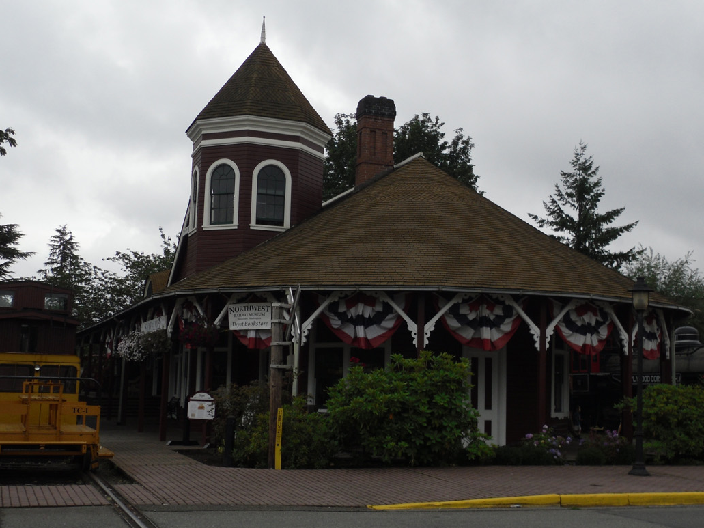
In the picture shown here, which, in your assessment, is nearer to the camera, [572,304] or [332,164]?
[572,304]

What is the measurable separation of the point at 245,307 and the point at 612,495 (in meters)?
8.31

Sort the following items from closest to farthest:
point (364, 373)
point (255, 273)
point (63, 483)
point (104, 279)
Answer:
point (63, 483), point (364, 373), point (255, 273), point (104, 279)

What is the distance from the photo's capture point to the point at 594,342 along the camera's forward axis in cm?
1801

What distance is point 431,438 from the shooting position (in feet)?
49.2

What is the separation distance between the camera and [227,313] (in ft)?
62.1

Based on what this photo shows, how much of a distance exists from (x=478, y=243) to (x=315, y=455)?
6828mm

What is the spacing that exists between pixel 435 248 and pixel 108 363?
14.0 metres

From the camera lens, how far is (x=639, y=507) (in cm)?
1140

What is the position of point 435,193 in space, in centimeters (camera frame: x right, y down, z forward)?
(218, -183, 2229)

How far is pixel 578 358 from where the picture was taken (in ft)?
82.3

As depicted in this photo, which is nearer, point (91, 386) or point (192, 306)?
point (91, 386)

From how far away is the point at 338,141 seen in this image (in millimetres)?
45884

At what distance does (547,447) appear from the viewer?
16187 mm

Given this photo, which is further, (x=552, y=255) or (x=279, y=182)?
(x=279, y=182)

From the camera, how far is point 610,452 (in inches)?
647

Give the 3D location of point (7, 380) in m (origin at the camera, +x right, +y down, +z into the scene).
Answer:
(-5.16, 1.75, 13.29)

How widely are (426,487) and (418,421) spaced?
232 cm

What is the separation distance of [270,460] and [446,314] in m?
4.66

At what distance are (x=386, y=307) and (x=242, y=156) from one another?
905cm

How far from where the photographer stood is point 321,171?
2577 centimetres

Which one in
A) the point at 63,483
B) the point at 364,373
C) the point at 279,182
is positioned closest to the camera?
the point at 63,483

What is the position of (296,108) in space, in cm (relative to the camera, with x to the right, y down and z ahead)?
(-158, -448, 2501)
